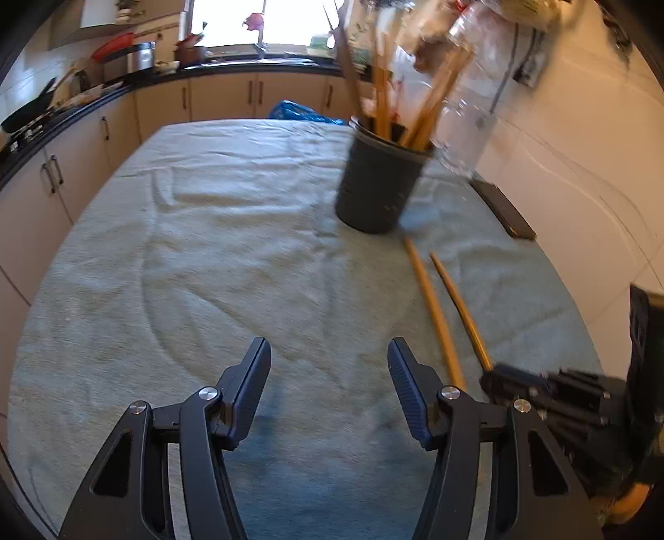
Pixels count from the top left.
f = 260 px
> does the spot at (361, 72) exceed 700 millimetres in distance from the camera
Yes.
> in the picture how much farther away the spot at (373, 245) is than the spot at (396, 146)
Use a full sentence.
Compared with the spot at (396, 146), the spot at (373, 245) is farther from the lens by 63 millimetres.
> What's the depth of the spot at (457, 120) in this frame? Use a full sentence.
The estimated depth of the spot at (457, 120) from the camera is 387 millimetres.
